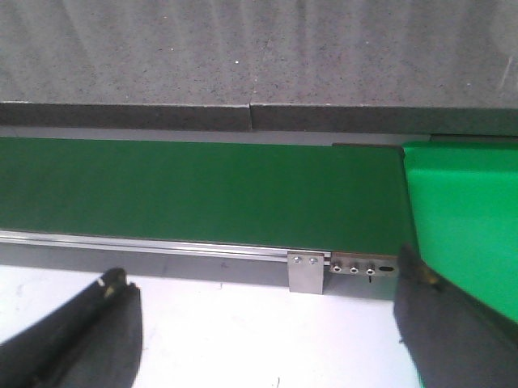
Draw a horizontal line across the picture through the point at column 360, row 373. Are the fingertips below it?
No.
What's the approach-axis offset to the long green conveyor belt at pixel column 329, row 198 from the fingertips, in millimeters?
About 277 mm.
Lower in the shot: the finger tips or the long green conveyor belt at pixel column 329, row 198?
The finger tips.
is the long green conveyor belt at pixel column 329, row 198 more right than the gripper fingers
Yes.
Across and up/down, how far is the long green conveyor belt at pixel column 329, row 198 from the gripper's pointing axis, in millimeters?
Right: 69 mm / down: 84 mm.
